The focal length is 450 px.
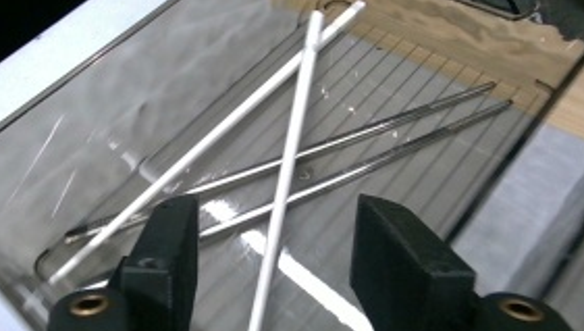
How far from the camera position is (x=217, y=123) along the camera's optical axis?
25.8 cm

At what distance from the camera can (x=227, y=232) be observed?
0.715 ft

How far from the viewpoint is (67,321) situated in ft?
0.193

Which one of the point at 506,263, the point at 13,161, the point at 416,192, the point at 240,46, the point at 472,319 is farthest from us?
the point at 240,46

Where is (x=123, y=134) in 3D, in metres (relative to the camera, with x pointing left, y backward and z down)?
(0.085, -0.221, -0.016)

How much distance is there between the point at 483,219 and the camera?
22.0cm

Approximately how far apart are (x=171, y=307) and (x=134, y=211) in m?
0.160

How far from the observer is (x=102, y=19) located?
319 mm

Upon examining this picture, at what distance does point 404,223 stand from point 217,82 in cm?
19.4

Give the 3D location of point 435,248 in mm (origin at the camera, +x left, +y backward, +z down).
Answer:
(-24, -80, 14)

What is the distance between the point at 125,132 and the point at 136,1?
0.154m

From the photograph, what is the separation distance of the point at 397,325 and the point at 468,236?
0.147 metres

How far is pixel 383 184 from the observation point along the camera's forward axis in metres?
0.232

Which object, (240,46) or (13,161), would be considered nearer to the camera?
(13,161)

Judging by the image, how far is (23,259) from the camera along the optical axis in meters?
0.201

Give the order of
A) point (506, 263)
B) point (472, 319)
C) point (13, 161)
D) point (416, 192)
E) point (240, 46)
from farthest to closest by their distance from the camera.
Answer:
point (240, 46) > point (416, 192) > point (506, 263) > point (13, 161) > point (472, 319)

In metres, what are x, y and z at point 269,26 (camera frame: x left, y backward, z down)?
(0.015, -0.278, -0.083)

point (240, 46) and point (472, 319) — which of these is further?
point (240, 46)

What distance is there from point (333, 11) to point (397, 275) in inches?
10.11

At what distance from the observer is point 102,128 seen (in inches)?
8.17

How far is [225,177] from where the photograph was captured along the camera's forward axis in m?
0.235

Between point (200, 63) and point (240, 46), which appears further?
point (240, 46)

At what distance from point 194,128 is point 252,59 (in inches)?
2.28
